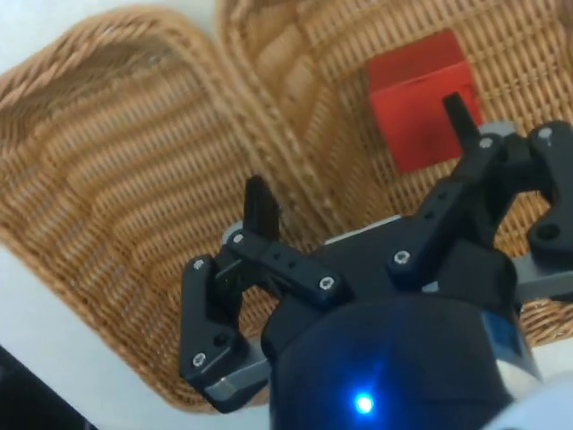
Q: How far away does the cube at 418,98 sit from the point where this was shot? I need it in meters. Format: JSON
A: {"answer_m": 0.266}
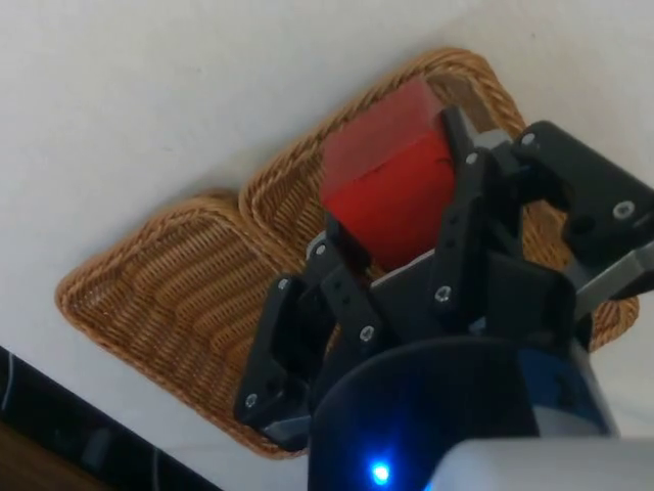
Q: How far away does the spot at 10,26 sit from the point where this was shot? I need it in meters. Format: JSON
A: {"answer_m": 0.434}
